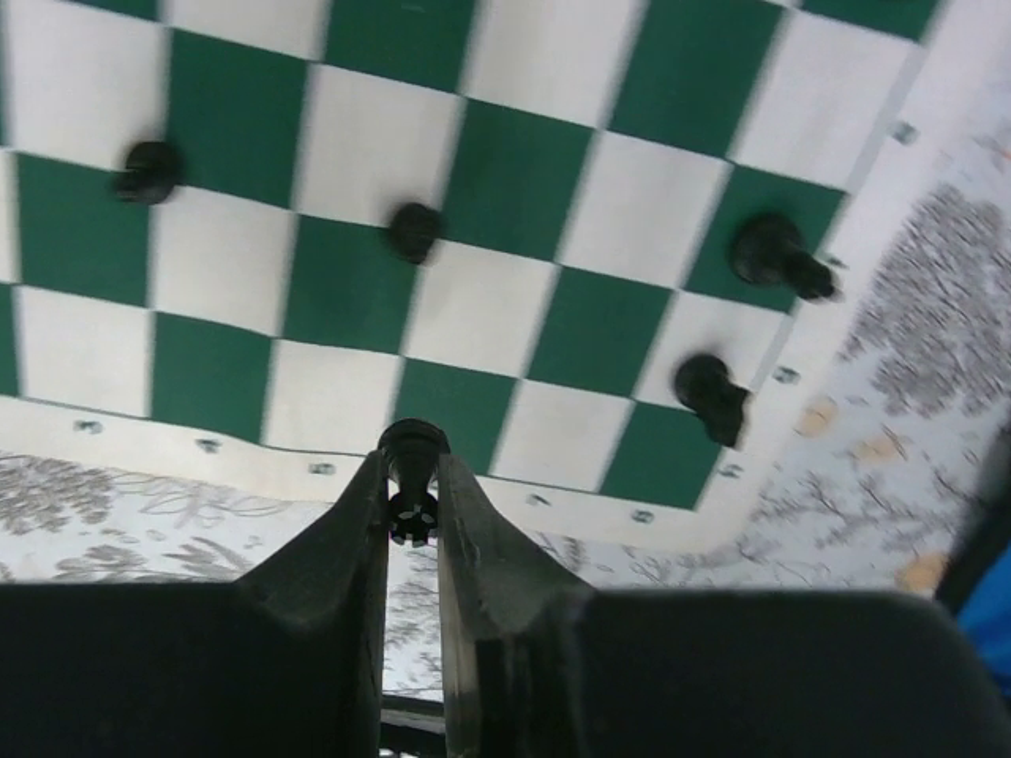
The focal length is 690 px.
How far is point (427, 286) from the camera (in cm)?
19.4
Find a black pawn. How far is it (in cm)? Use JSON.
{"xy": [774, 261], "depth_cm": 17.9}
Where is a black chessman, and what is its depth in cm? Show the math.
Pixel: (146, 182)
Edge pixels: (117, 173), (182, 173)
Size in pixels = 182 − 117 = 65 px
Physical size ≈ 1.5 cm
Distance from the camera = focal length × physical size ÷ size in pixels = 690 × 1.5 ÷ 65 = 15.9 cm
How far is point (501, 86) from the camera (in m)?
0.170
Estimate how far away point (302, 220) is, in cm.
18.4
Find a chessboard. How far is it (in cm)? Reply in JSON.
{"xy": [198, 332], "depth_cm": 19.8}
